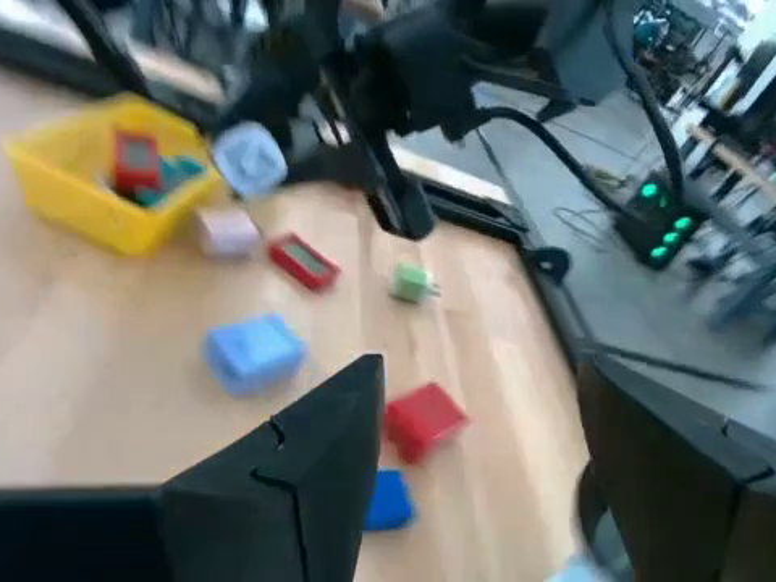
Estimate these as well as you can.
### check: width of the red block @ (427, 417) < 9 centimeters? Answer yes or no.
Yes.

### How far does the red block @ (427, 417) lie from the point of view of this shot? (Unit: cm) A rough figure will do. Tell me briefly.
40 centimeters or so.

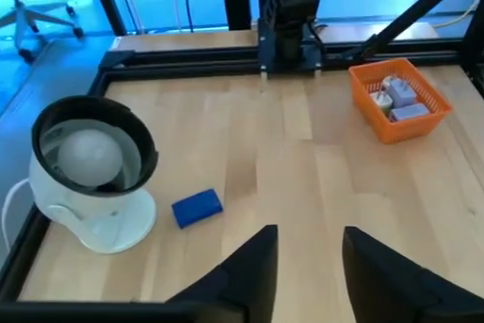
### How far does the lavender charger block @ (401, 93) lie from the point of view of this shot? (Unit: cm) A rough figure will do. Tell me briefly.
52 centimeters or so.

